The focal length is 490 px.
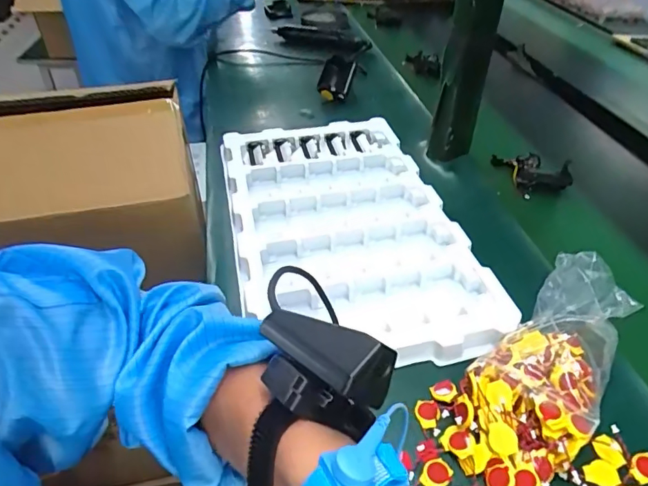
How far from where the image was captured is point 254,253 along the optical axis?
0.51m

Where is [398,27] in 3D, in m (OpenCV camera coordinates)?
(0.184, -0.528, 1.178)

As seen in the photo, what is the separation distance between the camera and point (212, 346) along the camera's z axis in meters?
0.29

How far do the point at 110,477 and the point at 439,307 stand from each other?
0.63 meters

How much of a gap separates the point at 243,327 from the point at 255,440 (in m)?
0.07

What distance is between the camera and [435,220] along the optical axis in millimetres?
543

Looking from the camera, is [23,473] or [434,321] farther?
[434,321]

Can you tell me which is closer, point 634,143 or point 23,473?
point 23,473

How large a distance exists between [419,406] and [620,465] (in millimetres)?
150

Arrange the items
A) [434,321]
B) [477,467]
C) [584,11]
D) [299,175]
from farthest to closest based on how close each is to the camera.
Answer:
[584,11] > [299,175] > [434,321] > [477,467]

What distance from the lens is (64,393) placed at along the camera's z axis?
27.2 centimetres

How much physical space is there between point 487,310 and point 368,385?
25.3cm

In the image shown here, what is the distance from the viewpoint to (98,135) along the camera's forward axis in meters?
0.61

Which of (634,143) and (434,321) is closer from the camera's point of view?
(434,321)

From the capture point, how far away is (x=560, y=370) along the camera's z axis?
0.37 m

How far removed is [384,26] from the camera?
3.798ft

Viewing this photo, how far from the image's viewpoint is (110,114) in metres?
0.59

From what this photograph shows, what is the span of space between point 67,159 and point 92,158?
0.094 feet

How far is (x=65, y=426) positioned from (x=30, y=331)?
0.179 ft

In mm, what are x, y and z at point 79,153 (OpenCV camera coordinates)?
(-303, -111, 628)

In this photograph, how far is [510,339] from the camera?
404 millimetres

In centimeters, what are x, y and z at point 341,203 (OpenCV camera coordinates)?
(2.2, -4.8, 59.2)

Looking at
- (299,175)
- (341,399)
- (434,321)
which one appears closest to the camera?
(341,399)
